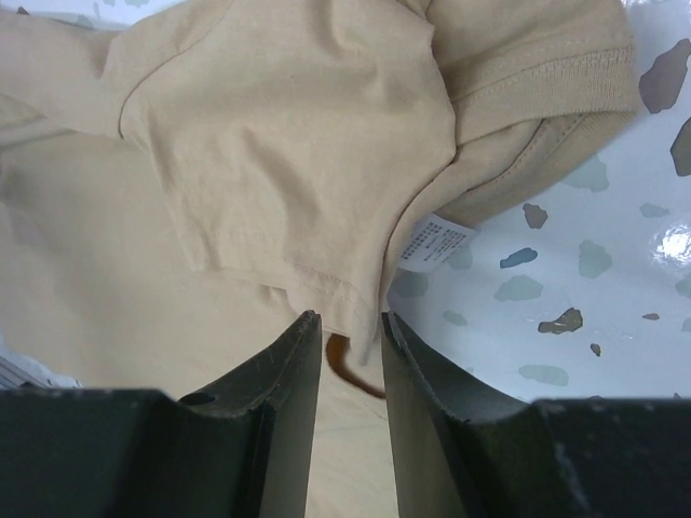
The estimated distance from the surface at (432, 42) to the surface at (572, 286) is 10.9cm.
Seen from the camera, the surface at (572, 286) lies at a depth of 17.2cm.
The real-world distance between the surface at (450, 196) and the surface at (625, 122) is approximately 6.3cm.
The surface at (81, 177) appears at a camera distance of 31.6cm.
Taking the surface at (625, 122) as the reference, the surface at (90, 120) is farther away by 10.4cm.
